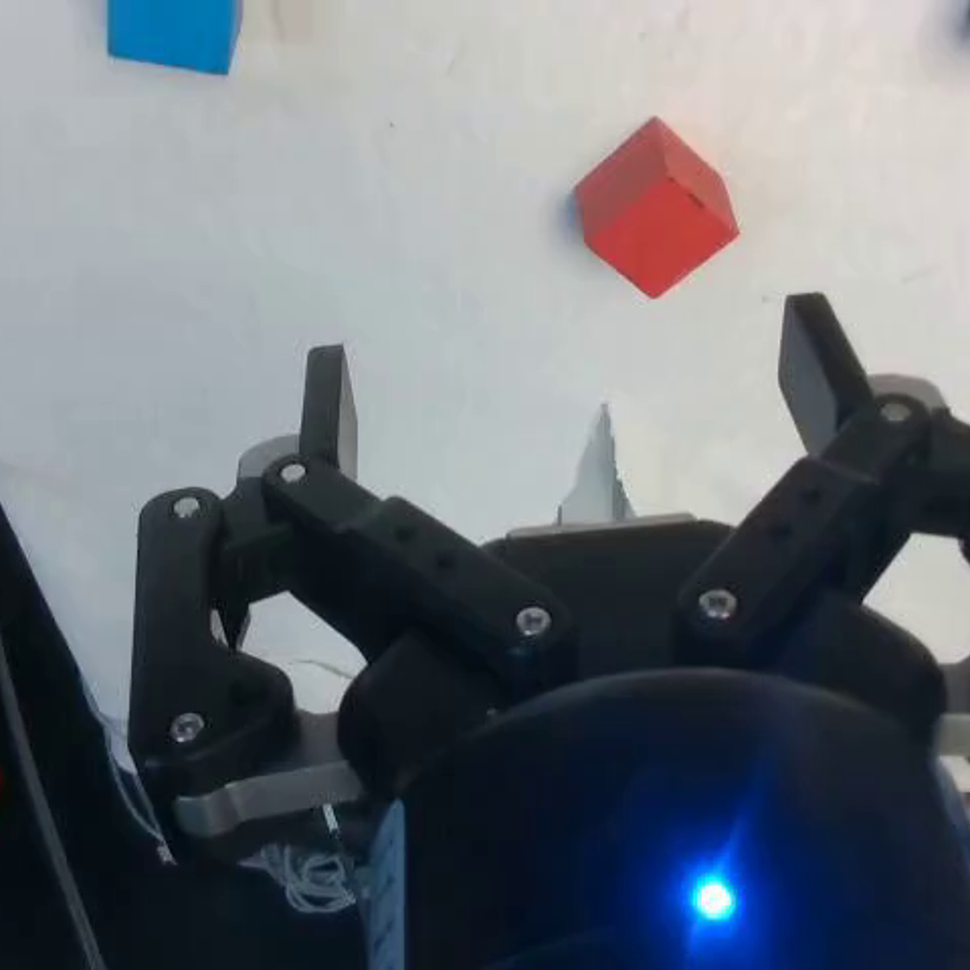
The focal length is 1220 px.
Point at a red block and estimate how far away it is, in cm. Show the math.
Pixel: (657, 213)
Endpoints: (609, 158), (700, 264)
Apparent span = sqrt((700 - 609)^2 + (264 - 158)^2) = 140 px
Real span: about 6.6 cm
Distance = focal length * real span / apparent span = 1220 * 6.6 / 140 = 57.5 cm
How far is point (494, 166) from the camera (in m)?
0.58
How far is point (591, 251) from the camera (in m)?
0.62
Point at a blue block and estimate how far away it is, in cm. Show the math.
Pixel: (190, 35)
Endpoints: (110, 37), (235, 37)
Apparent span = 235 - 110 = 125 px
Real span: about 5.0 cm
Distance = focal length * real span / apparent span = 1220 * 5.0 / 125 = 48.8 cm
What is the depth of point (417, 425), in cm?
70.4
